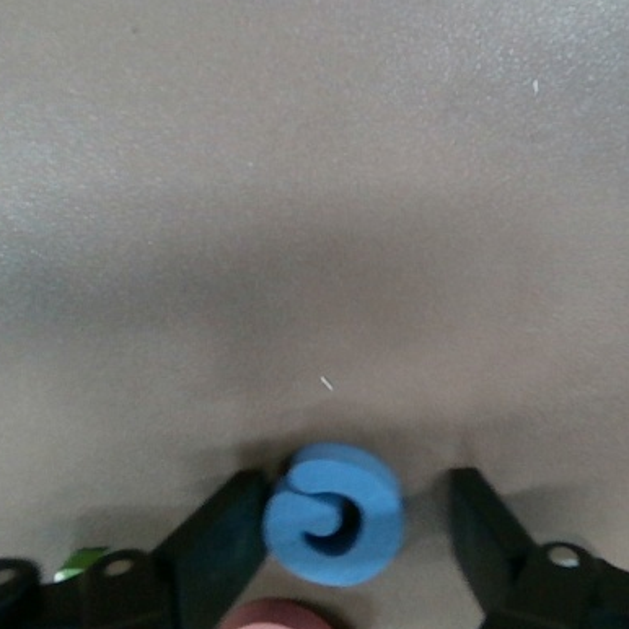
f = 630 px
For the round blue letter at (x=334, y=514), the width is 32 mm.
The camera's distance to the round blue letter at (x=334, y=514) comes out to 143 mm.
